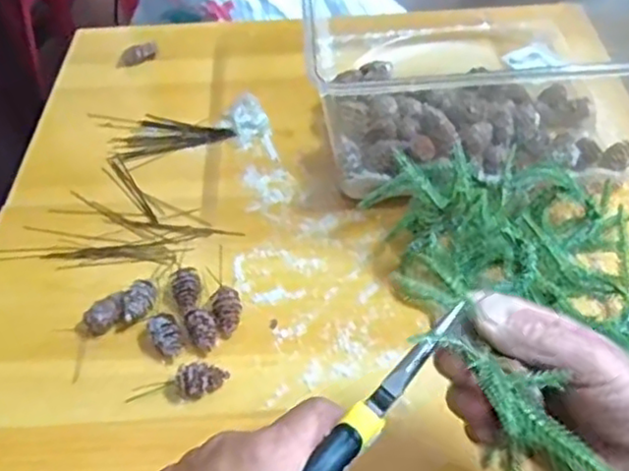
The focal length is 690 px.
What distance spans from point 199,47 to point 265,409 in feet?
1.474

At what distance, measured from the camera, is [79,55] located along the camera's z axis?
757 mm

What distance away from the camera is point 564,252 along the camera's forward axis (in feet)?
1.791

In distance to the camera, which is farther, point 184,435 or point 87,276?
point 87,276

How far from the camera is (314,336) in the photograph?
50.8cm

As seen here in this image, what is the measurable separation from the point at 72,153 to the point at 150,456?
327 millimetres

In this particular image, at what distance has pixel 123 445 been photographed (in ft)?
1.505

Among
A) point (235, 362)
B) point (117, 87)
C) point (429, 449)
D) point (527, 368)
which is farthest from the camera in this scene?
point (117, 87)

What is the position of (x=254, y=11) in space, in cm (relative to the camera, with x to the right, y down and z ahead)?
(-8.2, -30.5, 93.4)

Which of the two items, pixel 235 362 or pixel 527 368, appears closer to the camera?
pixel 527 368

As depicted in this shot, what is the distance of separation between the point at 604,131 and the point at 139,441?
1.602ft

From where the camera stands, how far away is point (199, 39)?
76.9 cm

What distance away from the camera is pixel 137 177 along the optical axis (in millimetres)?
630

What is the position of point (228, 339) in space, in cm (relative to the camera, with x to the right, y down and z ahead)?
(-6.3, 7.7, 50.6)

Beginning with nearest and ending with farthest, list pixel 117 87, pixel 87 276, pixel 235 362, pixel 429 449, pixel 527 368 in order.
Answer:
pixel 527 368
pixel 429 449
pixel 235 362
pixel 87 276
pixel 117 87

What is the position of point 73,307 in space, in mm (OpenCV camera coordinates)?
(-187, 56, 532)

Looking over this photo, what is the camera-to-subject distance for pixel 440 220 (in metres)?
0.507

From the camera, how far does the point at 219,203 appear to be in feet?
1.982

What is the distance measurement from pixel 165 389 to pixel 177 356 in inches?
1.00

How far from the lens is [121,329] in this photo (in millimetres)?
514

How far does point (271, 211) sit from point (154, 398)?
192 millimetres

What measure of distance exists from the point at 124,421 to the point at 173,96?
0.362 metres

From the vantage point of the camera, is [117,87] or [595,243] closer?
[595,243]
